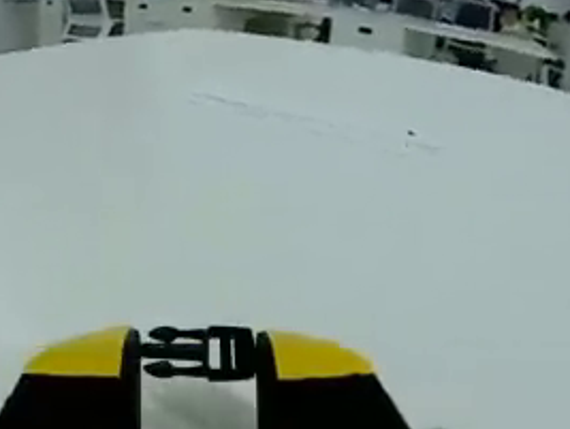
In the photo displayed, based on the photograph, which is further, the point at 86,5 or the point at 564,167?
the point at 86,5

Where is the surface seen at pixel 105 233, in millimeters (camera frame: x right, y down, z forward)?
(-92, 12, 222)

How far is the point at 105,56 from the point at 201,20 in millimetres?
2349

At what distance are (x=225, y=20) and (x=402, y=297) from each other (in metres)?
2.979

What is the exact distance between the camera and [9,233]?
0.205 meters

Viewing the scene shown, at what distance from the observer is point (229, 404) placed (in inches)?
5.60

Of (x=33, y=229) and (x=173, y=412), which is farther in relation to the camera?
(x=33, y=229)

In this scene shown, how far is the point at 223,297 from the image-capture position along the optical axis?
0.192 m

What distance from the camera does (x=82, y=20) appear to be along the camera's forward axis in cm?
302.6

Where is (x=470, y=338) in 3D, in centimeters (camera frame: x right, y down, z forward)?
(8.2, 5.5, 18.1)

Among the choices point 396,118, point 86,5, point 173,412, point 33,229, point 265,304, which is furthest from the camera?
point 86,5

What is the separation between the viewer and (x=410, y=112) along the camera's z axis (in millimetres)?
515

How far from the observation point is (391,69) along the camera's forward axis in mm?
778

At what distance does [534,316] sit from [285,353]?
152 mm

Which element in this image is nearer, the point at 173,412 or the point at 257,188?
the point at 173,412

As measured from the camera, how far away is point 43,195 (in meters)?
0.247

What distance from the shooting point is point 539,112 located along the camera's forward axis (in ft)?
2.024

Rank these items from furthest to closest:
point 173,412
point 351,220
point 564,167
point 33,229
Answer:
point 564,167 → point 351,220 → point 33,229 → point 173,412

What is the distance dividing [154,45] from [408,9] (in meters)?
3.651

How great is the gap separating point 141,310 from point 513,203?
26.4 centimetres

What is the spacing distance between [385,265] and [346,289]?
0.100 feet

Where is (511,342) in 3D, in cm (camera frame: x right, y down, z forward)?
(10.1, 5.9, 17.8)

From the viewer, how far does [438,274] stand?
22.4 cm
